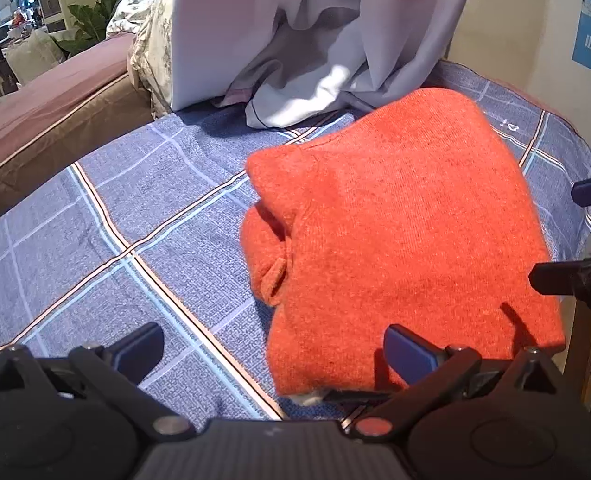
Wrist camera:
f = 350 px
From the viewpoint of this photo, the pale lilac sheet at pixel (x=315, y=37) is 55.0 centimeters away.
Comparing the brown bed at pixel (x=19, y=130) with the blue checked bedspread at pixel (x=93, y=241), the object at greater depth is the brown bed.
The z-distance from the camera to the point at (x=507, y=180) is 25.4 centimeters.
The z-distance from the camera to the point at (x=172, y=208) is 41.9 centimeters.
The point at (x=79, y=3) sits 165.2 centimeters from the camera.
